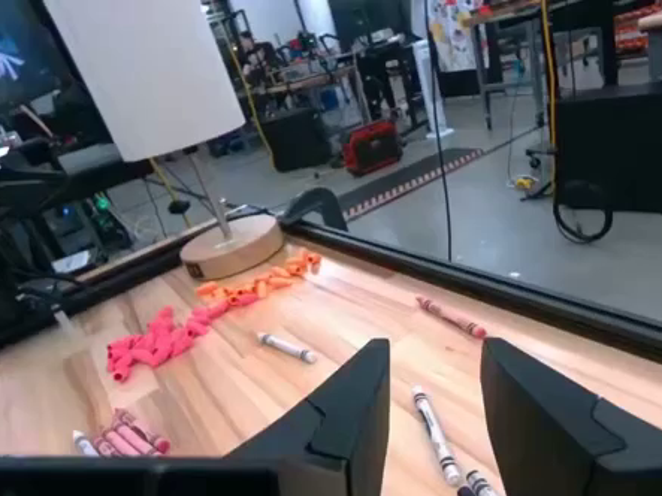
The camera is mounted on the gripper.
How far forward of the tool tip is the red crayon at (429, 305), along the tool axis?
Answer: Something like 30.7 cm.
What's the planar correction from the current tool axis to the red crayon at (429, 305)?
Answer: The gripper should go 2.2 cm right and 12.7 cm down.
